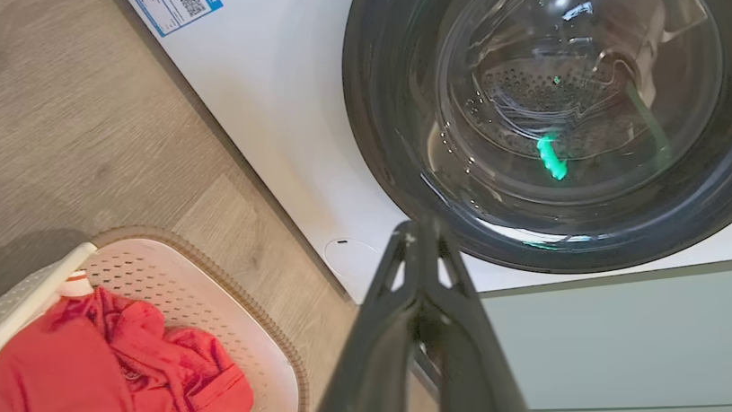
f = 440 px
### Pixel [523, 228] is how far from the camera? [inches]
21.7 inches

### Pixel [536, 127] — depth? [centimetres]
50.4 centimetres

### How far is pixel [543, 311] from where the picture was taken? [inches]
28.5 inches

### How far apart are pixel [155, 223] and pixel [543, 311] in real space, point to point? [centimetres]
59.4 centimetres

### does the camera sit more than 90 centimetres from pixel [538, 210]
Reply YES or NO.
NO

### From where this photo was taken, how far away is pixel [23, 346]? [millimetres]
381 millimetres

